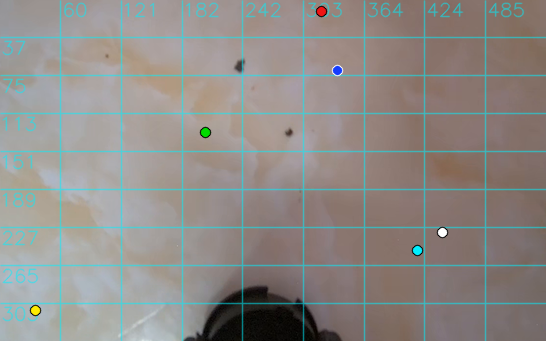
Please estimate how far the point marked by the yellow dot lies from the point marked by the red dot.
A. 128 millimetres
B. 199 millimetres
A
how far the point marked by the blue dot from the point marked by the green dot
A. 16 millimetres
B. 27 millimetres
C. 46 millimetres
C
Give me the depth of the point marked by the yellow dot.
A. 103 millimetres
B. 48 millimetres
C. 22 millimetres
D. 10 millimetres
A
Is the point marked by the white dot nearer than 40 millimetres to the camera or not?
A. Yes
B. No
B
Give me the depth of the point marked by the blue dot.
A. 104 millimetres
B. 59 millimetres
A
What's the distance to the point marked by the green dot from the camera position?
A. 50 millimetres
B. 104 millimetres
B
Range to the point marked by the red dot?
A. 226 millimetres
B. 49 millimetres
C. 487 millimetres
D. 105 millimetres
D
